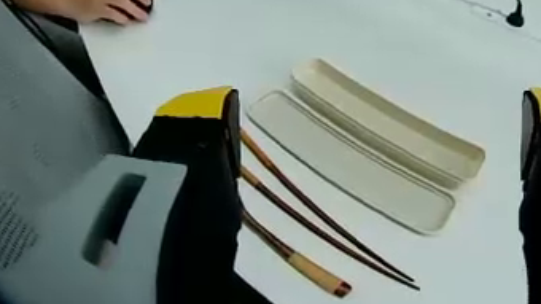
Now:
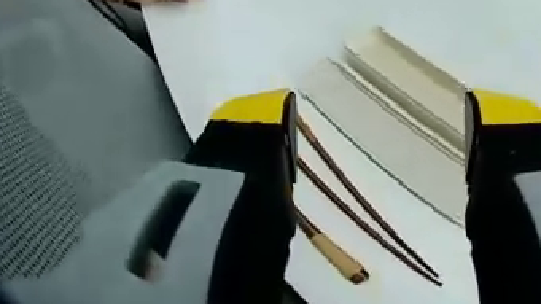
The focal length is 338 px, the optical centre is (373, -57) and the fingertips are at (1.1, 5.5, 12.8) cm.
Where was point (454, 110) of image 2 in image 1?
[406, 137]
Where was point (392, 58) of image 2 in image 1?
[335, 89]
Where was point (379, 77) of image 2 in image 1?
[329, 107]
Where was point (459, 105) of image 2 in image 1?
[409, 131]
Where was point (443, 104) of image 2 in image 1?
[393, 131]
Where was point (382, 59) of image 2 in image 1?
[328, 90]
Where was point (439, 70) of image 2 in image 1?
[384, 100]
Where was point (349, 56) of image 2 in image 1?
[297, 87]
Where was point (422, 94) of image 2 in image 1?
[372, 123]
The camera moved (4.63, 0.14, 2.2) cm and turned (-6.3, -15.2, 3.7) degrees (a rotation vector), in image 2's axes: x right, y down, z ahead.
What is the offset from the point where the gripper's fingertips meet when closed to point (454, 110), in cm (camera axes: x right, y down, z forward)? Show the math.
Match in image 1: (406, 137)
Lens distortion: too large to triangulate
Depth ≈ 30.0 cm
Right of the camera ≈ 8.0 cm
Down from the camera ≈ 16.6 cm
Offset = (right, down, depth) - fingertips = (8.0, 16.6, 30.0) - (1.1, 5.5, 12.8) = (6.9, 11.1, 17.2) cm
Between the fingers? no
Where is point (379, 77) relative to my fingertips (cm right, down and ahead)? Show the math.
Match in image 1: (329, 107)
Lens distortion: too large to triangulate
Depth ≈ 33.9 cm
Right of the camera ≈ 0.6 cm
Down from the camera ≈ 14.2 cm
Offset = (right, down, depth) - fingertips = (0.6, 14.2, 33.9) - (1.1, 5.5, 12.8) = (-0.5, 8.7, 21.1) cm
Between the fingers? no
